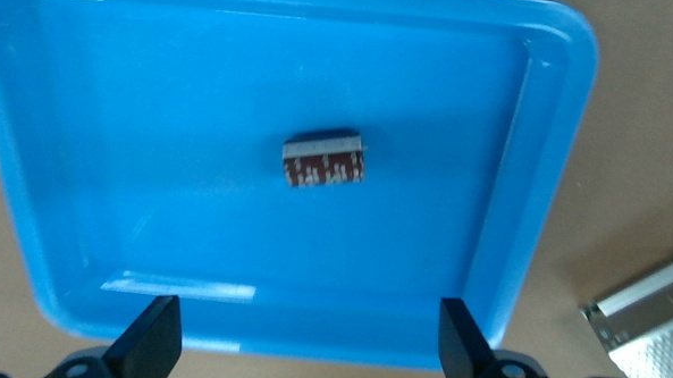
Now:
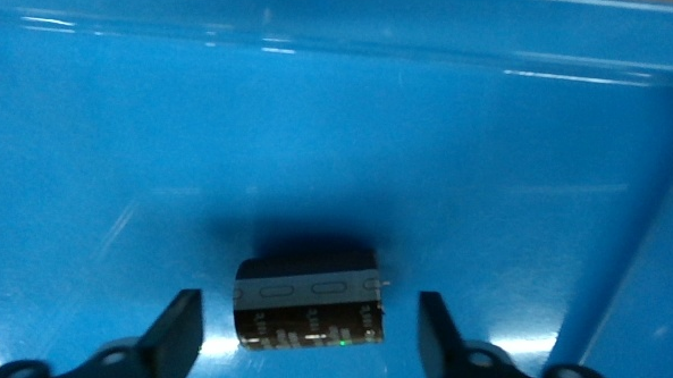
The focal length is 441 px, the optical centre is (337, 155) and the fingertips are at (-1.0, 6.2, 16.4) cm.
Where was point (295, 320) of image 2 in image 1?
[316, 162]
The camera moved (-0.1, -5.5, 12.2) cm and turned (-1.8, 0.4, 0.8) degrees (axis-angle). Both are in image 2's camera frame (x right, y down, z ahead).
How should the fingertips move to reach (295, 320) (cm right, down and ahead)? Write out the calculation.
Match in image 1: (316, 162)
Lens distortion: small
With the camera's turn undone = (316, 162) rotated by (1.8, -0.4, -0.8) degrees = (313, 148)
Disparity in y = 148 - 320 = -172 px
Pixels from centre = 148 - 155 = -7 px
Depth = (focal length · move down - pixels from centre · move ahead) / disparity = (441 · (-5.5) - (-7) · 12.2) / (-172) = (-2425.5 - (-85.4)) / (-172) = -2340.1 / (-172) = 13.6 cm
Right of the camera = (x - centre x) · depth / focal length = (295 - 337) · 13.6 / 441 = -1.3 cm
Down from the camera = (y - centre y) · depth / focal length = (320 - 155) · 13.6 / 441 = 5.1 cm
From the fingertips = (right, down, depth) - fingertips = (-1.3, 5.1, 13.6) - (-1.0, 6.2, 16.4) = (-0.3, -1.1, -2.8) cm
If I closed now, would that point be between the fingertips? maybe
